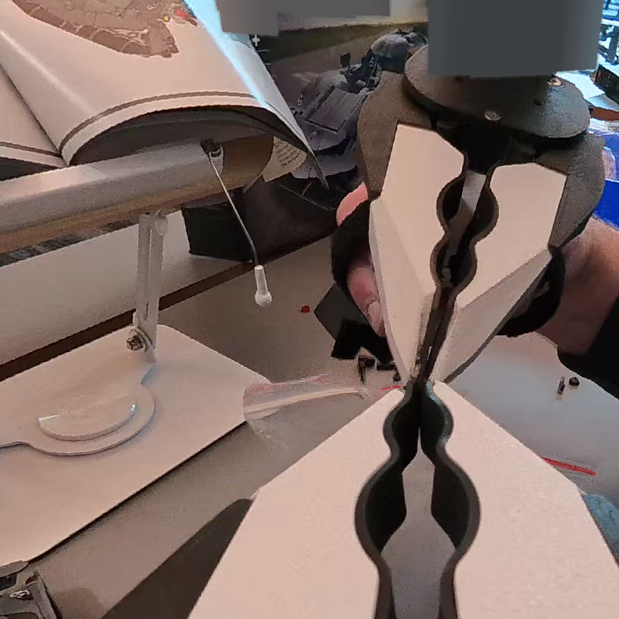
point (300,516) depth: 0.087 m
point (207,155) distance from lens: 0.374 m
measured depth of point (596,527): 0.076 m
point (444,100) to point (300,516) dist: 0.176 m
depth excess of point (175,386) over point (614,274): 0.180 m
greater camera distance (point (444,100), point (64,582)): point (64,582)
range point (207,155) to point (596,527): 0.334 m
